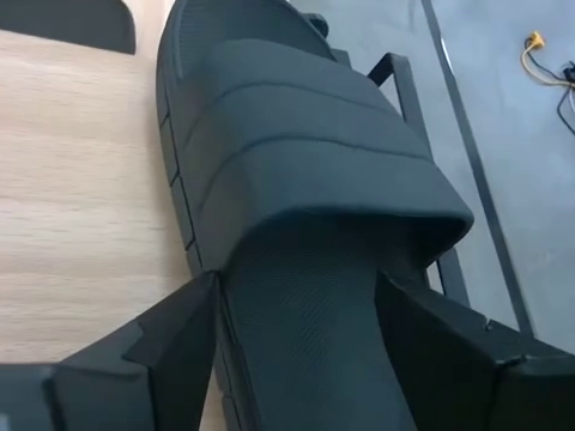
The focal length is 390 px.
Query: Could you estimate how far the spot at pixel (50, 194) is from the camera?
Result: 13.7 cm
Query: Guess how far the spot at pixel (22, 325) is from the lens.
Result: 12.0 cm
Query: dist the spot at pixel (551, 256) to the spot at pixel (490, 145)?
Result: 59.0 cm
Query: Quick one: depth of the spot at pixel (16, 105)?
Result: 14.3 cm
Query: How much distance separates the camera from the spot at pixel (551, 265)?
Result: 184.9 cm
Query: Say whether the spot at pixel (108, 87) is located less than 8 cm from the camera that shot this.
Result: no
